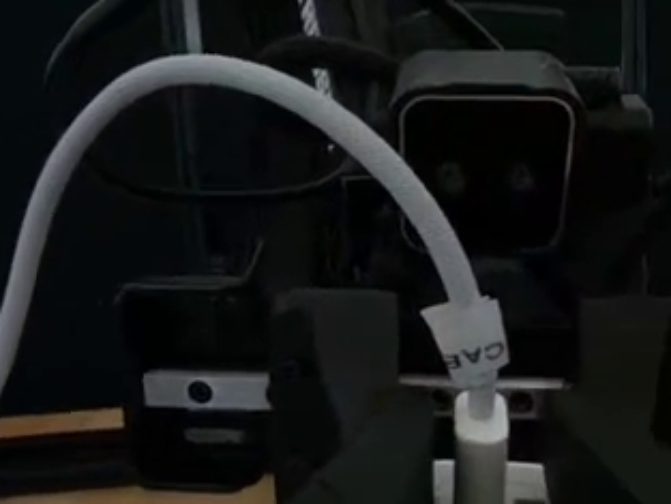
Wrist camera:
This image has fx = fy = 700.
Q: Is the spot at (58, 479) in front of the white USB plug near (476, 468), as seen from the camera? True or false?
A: False.
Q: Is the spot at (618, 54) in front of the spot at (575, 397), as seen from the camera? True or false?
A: False.
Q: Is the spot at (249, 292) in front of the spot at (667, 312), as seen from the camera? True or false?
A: False.
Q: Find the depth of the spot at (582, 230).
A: Maybe 18.5 cm.
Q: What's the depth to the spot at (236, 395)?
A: Around 18.4 cm.
